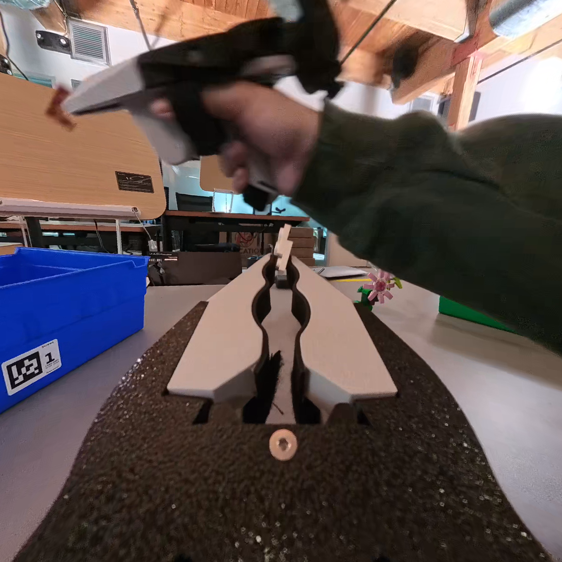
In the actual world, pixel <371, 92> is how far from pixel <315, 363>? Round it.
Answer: 524 cm.
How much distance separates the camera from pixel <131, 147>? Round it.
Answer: 52 cm.
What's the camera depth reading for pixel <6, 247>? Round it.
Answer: 53 cm.
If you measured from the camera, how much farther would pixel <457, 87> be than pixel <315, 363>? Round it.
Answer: 296 cm.
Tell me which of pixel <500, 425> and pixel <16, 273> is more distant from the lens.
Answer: Pixel <16, 273>.
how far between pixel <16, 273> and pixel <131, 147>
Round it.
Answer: 34 cm.
